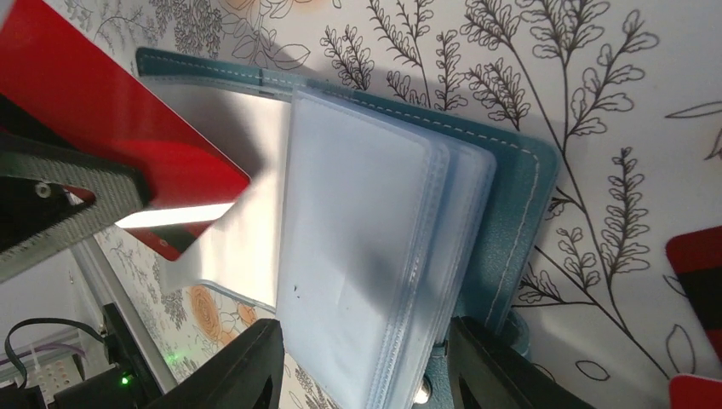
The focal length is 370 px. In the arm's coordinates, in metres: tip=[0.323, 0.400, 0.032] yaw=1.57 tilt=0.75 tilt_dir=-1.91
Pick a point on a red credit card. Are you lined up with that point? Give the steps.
Red credit card: pixel (64, 81)
Where the gripper would land if it went straight down: (386, 327)
Offset right in the picture: about -0.097 m
Offset up in the picture: about 0.070 m
Picture right, in the arm's axes = (cos(yaw), sin(yaw)) = (cos(1.57), sin(1.57)) = (0.001, 1.000)
Picture up, in the arm's axes = (-sin(yaw), cos(yaw)) = (-1.000, 0.001)
Move = offset right * picture right + offset up * picture up = -0.097 * (0.001, 1.000) + 0.070 * (-1.000, 0.001) = (-0.070, -0.097) m
Target = tip + move = (0.323, 0.400) + (-0.070, -0.097) = (0.253, 0.303) m
Distance to move = sqrt((-0.070)^2 + (-0.097)^2) = 0.120 m
Lined up (within 0.02 m)? 0.120 >= 0.02, so no
